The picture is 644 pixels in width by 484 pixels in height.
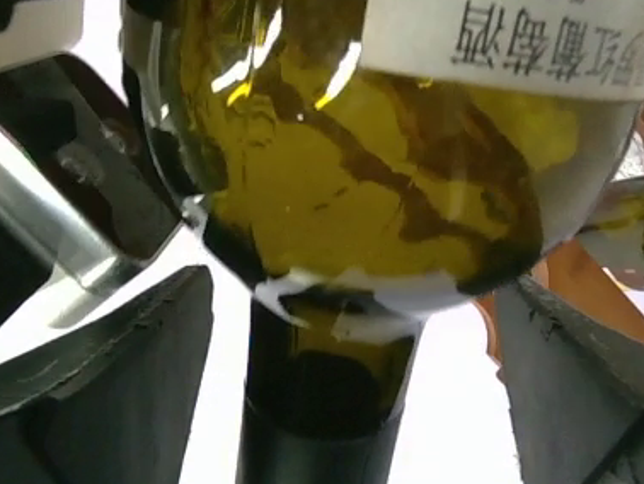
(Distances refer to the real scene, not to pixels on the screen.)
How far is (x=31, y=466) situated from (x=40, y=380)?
0.055 feet

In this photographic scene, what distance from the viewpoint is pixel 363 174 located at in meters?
0.083

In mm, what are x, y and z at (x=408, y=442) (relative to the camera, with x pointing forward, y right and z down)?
(697, 90, 207)

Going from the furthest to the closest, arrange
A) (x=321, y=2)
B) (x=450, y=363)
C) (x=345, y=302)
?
1. (x=450, y=363)
2. (x=345, y=302)
3. (x=321, y=2)

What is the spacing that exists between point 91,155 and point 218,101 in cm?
4.5

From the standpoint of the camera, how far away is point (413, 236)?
8.6cm

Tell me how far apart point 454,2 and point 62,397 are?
6.4 centimetres

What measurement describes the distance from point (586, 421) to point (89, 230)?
0.081 m

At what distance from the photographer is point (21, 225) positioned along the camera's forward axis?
0.107 metres

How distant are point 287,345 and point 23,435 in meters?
0.049

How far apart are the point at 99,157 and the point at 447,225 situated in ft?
0.227

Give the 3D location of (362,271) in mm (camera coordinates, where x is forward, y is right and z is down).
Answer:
(90, 5, 4)

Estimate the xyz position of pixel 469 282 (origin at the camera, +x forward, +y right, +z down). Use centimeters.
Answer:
(9.3, 2.1, 0.6)

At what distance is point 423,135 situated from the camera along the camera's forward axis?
80 millimetres

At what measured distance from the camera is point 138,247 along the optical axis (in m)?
0.119

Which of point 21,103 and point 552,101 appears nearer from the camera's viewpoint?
point 552,101

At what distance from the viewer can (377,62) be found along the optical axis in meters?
0.076

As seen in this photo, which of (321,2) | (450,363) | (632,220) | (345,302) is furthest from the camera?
(450,363)

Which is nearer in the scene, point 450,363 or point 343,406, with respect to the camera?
point 343,406

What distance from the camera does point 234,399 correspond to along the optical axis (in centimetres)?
65.6

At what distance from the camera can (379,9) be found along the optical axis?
0.074m

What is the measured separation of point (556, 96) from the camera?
0.080 meters

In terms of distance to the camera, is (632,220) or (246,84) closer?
(246,84)
